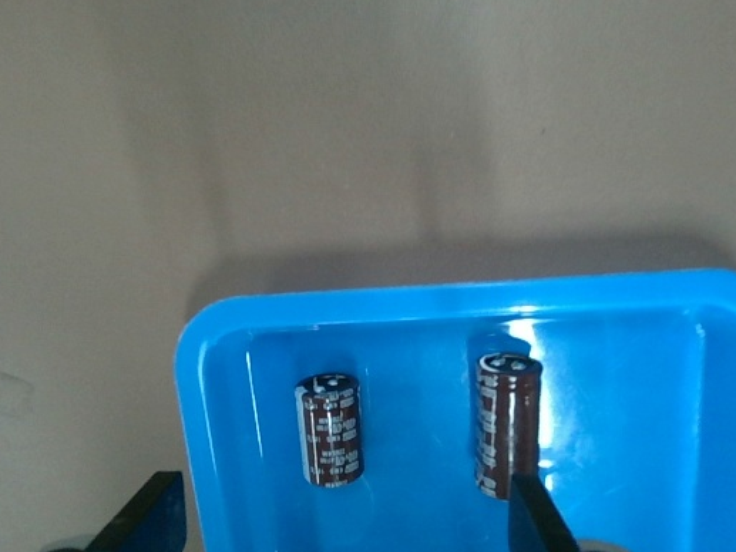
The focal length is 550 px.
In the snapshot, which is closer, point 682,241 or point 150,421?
point 682,241

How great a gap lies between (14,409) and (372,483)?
19.7 centimetres

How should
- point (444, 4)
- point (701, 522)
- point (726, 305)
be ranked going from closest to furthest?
point (726, 305), point (444, 4), point (701, 522)

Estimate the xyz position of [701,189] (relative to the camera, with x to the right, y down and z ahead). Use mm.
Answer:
(145, -37, 236)

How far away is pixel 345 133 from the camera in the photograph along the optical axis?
0.250m

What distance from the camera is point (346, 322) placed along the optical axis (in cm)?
23.3

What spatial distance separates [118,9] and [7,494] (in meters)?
0.266

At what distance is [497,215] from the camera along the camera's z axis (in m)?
0.249

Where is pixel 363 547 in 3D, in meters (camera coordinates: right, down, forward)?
(-0.002, 0.144, 0.288)

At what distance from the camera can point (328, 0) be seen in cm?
24.0

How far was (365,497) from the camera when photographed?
11.12 inches

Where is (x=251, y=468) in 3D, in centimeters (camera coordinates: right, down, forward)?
(-5.9, 9.7, 27.6)

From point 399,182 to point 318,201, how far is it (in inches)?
1.52

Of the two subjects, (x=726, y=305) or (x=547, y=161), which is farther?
(x=547, y=161)

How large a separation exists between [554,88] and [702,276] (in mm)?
98

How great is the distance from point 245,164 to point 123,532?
0.177m

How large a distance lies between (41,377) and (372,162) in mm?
208

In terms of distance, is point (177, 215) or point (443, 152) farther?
point (177, 215)

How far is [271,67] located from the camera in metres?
0.248

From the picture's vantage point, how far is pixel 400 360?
0.266m

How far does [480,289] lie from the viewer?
0.223m

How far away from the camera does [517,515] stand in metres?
0.137

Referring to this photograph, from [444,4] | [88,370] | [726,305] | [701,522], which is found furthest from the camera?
[88,370]
